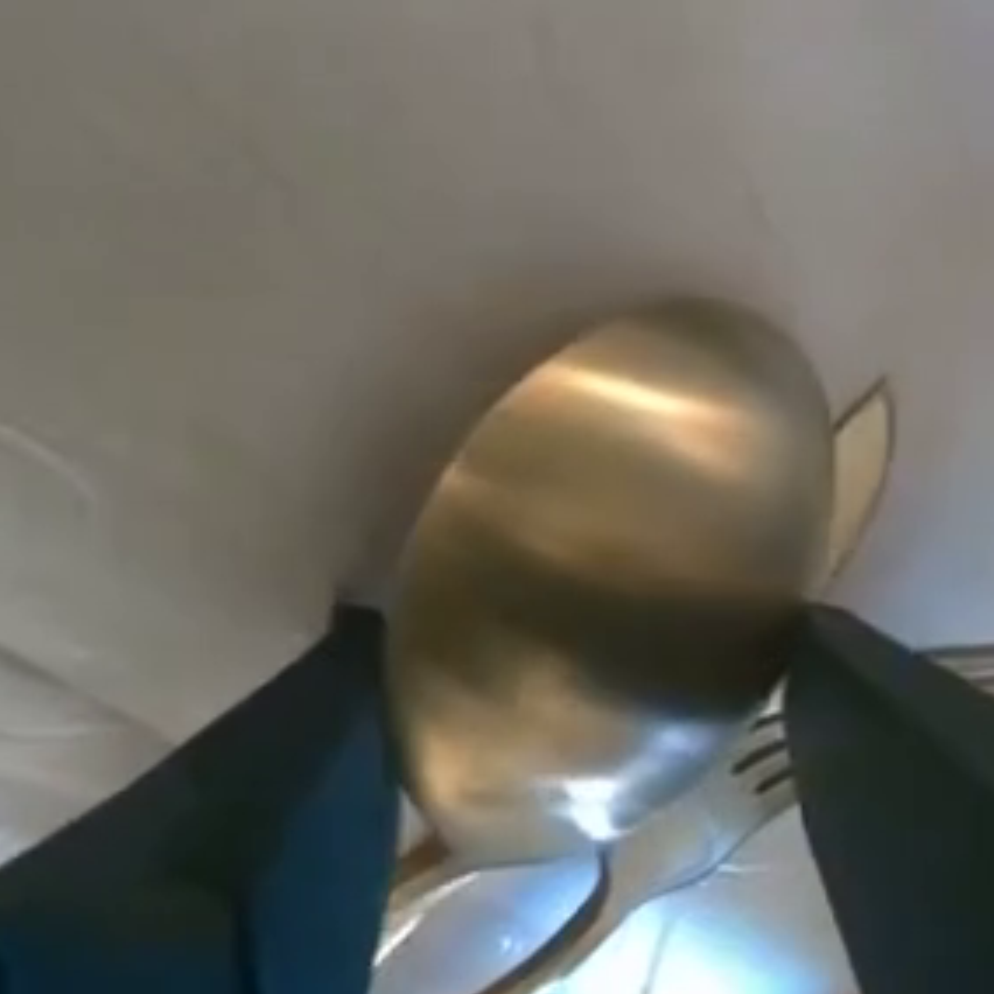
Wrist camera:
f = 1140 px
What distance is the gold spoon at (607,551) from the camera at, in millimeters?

About 94 millimeters.

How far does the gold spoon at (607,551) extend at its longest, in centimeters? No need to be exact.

Looks like 6 centimeters.

